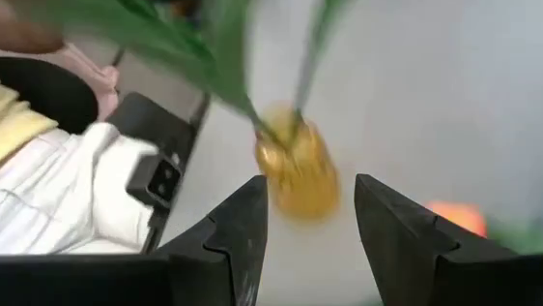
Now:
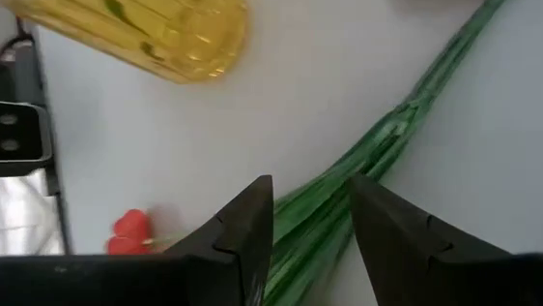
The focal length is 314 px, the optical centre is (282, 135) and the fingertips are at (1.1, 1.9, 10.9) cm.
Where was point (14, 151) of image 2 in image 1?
[162, 193]
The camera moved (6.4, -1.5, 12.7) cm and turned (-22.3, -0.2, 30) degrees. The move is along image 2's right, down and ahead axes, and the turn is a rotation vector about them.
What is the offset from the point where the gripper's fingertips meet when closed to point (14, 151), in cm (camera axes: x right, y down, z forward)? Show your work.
Same point in image 1: (162, 193)
Lens distortion: small
Without the rotation = (162, 193) rotated by (22.3, 0.2, -30) degrees = (180, 126)
Shift in x = 180 - 14 = 166 px
Pixels from centre = 180 - 282 = -102 px
Depth = (focal length * move right - pixels from centre * move ahead) / shift = (314 * 6.4 - (-102) * 12.7) / 166 = (2009.6 - (-1295.4)) / 166 = 3305 / 166 = 19.9 cm
Right of the camera ~ -17.2 cm
Down from the camera ~ 1.0 cm
Offset = (right, down, depth) - fingertips = (-17.2, 1.0, 19.9) - (1.1, 1.9, 10.9) = (-18.3, -0.9, 9.0) cm
Would the fingertips close on that exact spot? no
